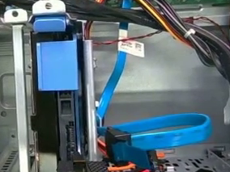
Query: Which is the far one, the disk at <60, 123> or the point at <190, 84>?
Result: the point at <190, 84>
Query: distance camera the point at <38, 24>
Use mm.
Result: about 159 millimeters
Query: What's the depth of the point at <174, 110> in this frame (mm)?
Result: about 345 millimeters
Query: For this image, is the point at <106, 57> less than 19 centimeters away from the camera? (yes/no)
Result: no
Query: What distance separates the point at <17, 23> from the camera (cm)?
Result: about 16.5 centimeters
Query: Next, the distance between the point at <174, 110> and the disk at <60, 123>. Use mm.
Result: about 190 millimeters
